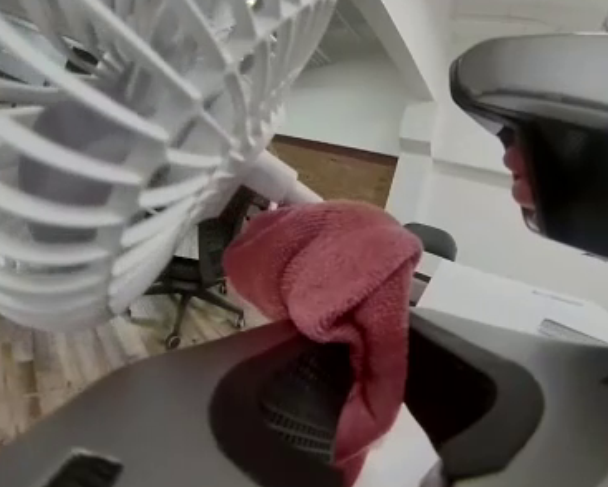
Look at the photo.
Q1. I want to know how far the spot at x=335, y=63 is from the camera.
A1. 123.7 inches.

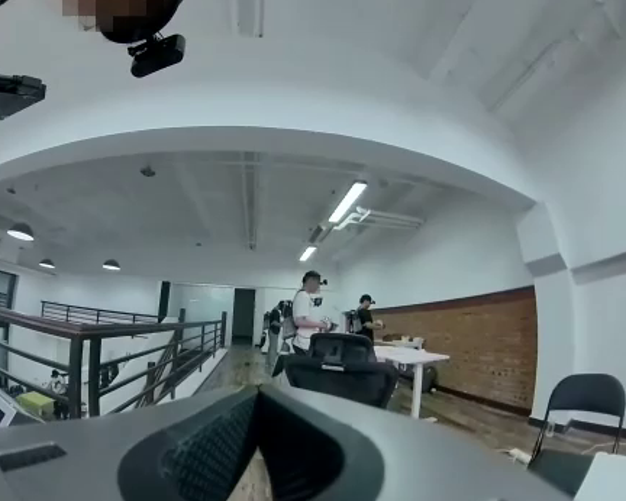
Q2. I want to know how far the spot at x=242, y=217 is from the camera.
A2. 180.3 inches.

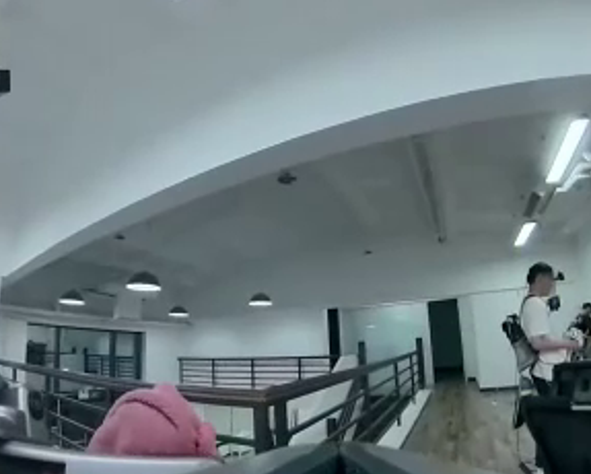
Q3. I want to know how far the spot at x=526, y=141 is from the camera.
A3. 116.9 inches.

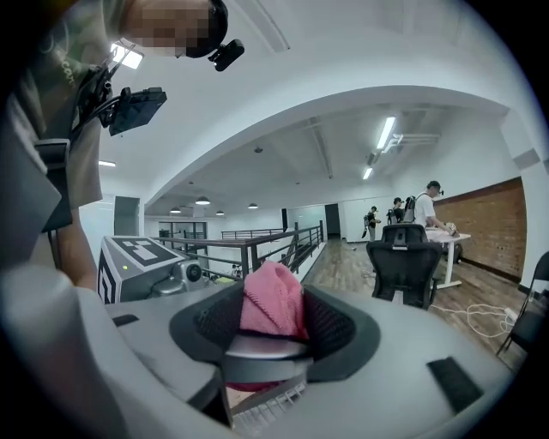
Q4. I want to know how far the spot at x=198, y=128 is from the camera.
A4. 63.8 inches.

